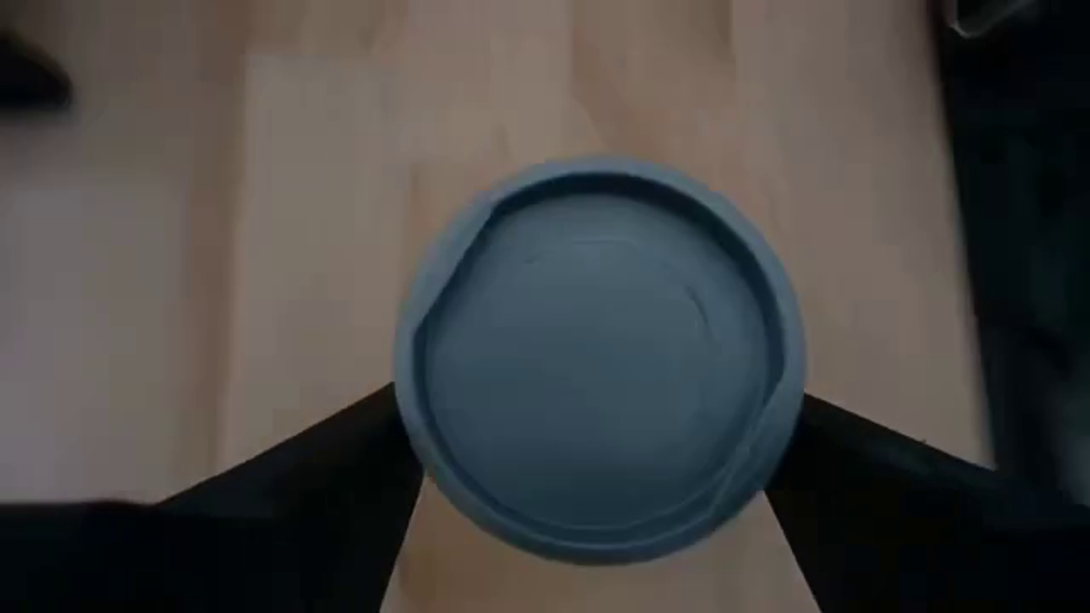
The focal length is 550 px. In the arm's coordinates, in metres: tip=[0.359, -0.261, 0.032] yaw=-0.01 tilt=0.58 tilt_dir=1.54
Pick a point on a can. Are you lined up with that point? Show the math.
Can: at (595, 348)
Going straight down, the gripper lands at: (599, 408)
Error right in the image ≈ -0.003 m
Error up in the image ≈ 0.008 m
Image right, in the arm's axes = (cos(yaw), sin(yaw)) = (cos(-0.01), sin(-0.01)) = (1.000, -0.010)
Image up, in the arm's axes = (-sin(yaw), cos(yaw)) = (0.010, 1.000)
Move = error right × image right + error up × image up = -0.003 × (1.000, -0.010) + 0.008 × (0.010, 1.000) = (-0.003, 0.008) m
Goal = tip + move = (0.359, -0.261) + (-0.003, 0.008) = (0.356, -0.253) m
Distance to move = √((-0.003)² + 0.008²) = 0.009 m
Lined up (within 0.02 m)? 0.009 < 0.02, so yes
